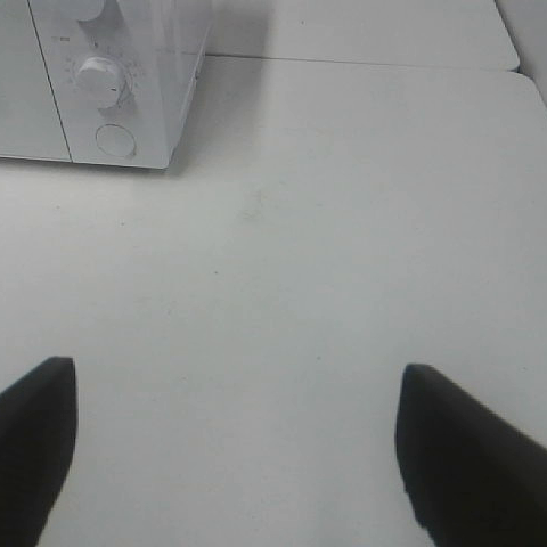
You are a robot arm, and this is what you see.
if the hand moves 1 m straight ahead, does it still fall short of the round button at (114, 139)
(Y/N)
=> N.
Measure the sideways offset of the round button at (114, 139) from the jaws. In m, please. Roughly is fine. Reply in plain English.
=> For the round button at (114, 139): 0.11 m left.
